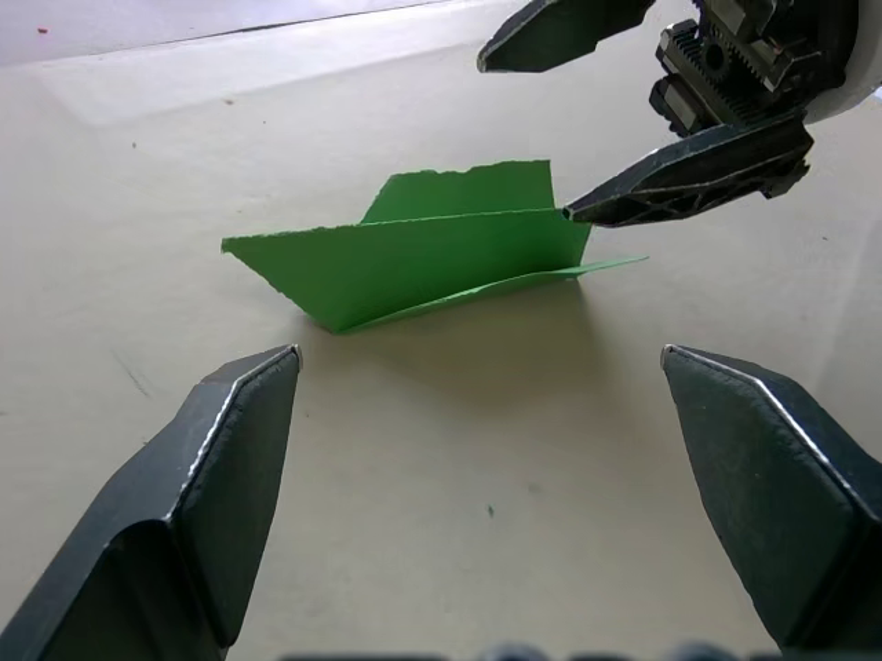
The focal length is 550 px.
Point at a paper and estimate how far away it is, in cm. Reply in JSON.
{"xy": [443, 240], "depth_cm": 18.3}
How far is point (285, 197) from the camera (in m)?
0.223
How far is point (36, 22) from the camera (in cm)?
25.3
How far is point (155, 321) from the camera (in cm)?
16.9
